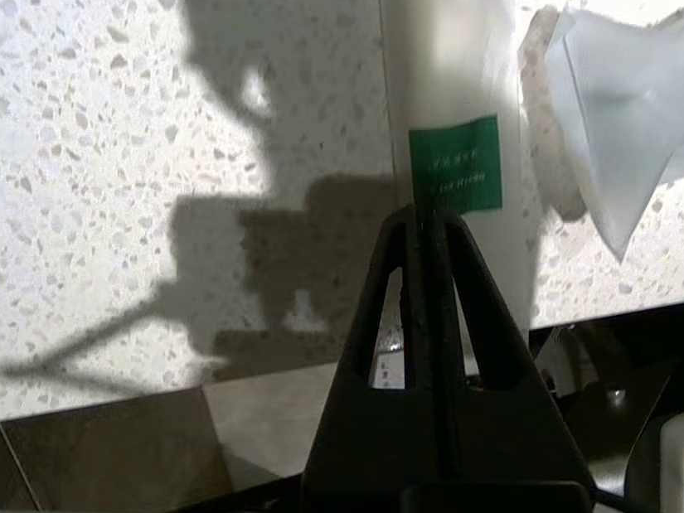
Question: how far away is the counter at [54, 152] from the camera in this shot
In centimeters, please. Just the number.
Answer: 16.1

Question: Please compute the straight-line distance between the counter at [54, 152] and the green label at [457, 163]. In centimeters, please. Just the number.
Answer: 11.6

Question: What's the depth to the green label at [457, 163]? In centimeters, please. Just the number.
Answer: 15.4

